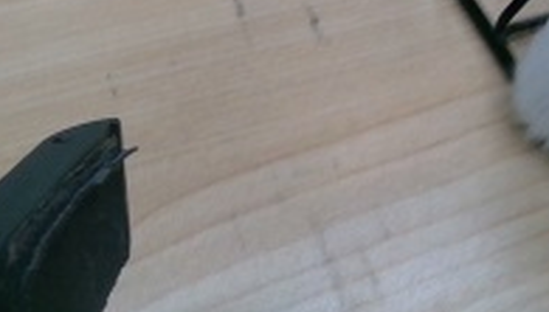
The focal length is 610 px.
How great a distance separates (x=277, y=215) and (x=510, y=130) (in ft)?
0.230

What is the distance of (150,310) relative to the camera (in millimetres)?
153

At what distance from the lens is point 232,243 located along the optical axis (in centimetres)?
16.0

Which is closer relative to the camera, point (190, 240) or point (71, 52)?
point (190, 240)

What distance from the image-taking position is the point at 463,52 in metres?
0.183

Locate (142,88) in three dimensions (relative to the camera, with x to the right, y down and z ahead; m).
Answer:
(-0.039, -0.020, 0.182)

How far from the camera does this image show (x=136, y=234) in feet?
0.532

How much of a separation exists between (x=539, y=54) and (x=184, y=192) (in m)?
0.102

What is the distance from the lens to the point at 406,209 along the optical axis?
16.2 centimetres

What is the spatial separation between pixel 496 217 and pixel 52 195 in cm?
12.0

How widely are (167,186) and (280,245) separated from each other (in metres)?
0.035

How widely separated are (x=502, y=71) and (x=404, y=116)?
0.034 metres

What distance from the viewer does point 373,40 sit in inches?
7.34

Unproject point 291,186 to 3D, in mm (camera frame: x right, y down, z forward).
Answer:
(5, 8, 166)

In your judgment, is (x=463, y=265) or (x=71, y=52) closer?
(x=463, y=265)

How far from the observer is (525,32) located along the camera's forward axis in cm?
18.5

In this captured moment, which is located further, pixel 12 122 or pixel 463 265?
pixel 12 122

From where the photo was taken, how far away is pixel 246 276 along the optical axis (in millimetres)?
156

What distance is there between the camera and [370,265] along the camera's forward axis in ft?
0.510

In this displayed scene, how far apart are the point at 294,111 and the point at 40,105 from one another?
75 millimetres

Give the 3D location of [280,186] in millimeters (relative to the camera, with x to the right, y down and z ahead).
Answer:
(2, 8, 166)
